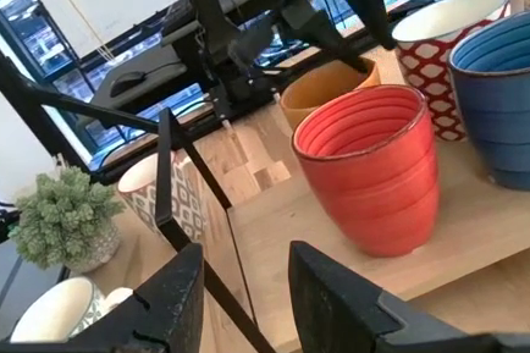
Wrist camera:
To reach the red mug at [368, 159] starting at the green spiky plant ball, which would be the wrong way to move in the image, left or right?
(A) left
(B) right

A

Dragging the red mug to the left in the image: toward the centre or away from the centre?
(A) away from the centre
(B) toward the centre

B

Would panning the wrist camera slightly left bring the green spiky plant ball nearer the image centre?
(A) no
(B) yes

B

